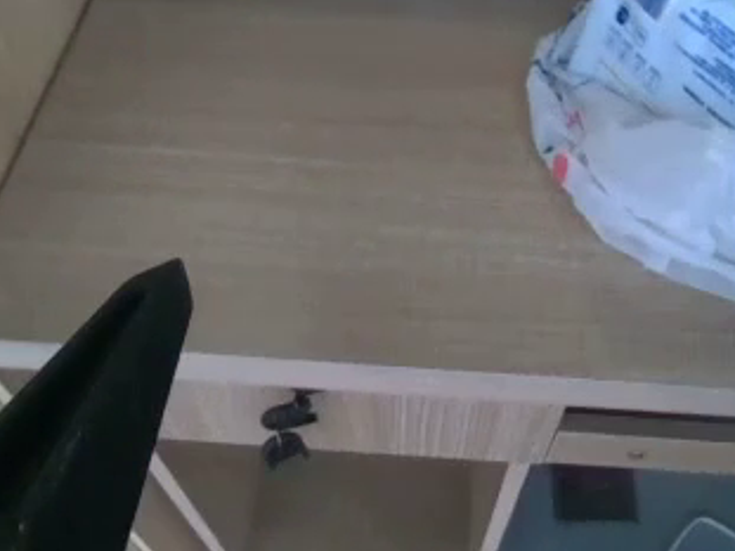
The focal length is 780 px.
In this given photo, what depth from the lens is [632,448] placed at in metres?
0.466

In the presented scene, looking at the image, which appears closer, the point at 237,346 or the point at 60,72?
the point at 237,346

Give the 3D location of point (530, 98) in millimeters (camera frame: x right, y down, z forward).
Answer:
(99, -103, 456)

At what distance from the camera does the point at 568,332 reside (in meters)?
0.384

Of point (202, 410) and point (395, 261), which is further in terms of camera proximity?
point (202, 410)

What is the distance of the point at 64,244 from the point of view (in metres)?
0.423

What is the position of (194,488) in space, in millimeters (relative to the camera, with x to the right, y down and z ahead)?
(-149, 191, 687)

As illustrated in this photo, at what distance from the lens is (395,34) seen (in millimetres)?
517

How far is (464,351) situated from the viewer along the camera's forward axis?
0.379 metres

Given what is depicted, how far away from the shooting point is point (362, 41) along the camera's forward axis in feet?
1.687

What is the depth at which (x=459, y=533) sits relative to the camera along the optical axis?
881 millimetres

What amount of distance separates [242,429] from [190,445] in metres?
0.208

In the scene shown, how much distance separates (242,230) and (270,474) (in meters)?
0.570

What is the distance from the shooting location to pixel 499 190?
17.25 inches

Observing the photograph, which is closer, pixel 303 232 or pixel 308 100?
pixel 303 232

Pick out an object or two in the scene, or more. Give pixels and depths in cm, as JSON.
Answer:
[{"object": "bag", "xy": [726, 206], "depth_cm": 34.4}]

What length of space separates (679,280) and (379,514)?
59.0 cm

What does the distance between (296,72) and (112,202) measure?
14.2 centimetres
